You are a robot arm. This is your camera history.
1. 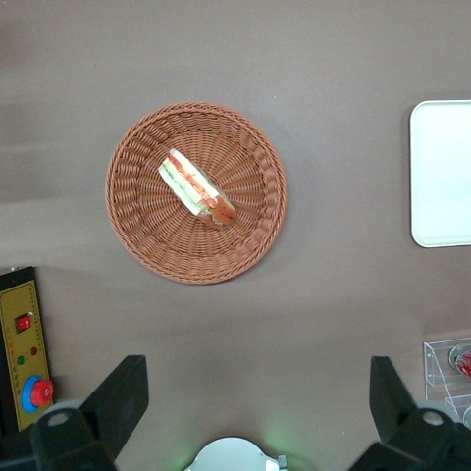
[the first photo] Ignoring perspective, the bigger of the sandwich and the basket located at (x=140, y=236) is the basket.
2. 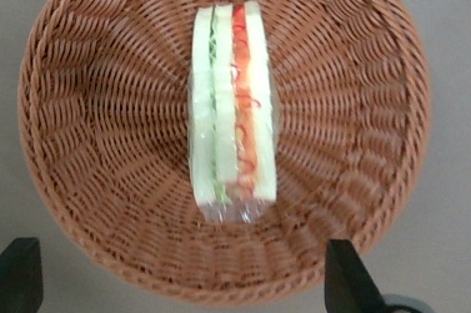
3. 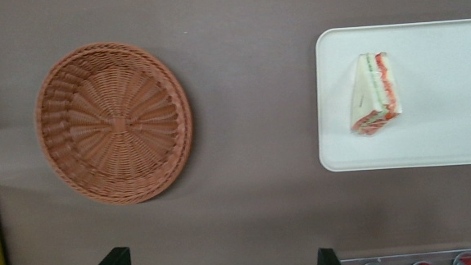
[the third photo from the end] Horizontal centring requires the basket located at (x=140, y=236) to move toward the right.
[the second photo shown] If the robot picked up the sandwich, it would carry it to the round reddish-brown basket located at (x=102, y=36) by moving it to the left in the frame.
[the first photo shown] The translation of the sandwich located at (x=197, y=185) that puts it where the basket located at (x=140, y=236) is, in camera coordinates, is 114 mm left, 76 mm down and 77 mm forward.
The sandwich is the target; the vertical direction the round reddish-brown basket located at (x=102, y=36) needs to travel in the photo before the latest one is down.
